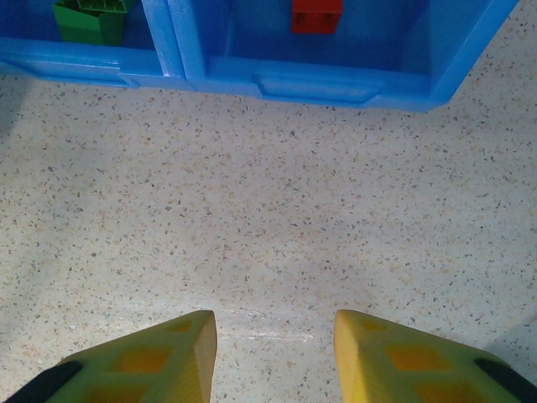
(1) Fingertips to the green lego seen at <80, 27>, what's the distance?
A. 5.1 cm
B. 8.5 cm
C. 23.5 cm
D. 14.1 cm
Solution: C.
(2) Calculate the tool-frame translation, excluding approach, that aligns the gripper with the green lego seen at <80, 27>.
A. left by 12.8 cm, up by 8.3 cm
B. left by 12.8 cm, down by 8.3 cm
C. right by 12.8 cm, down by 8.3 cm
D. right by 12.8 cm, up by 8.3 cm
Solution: A.
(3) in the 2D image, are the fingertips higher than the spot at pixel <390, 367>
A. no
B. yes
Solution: B.
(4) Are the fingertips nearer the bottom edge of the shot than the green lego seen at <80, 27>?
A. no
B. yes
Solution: B.
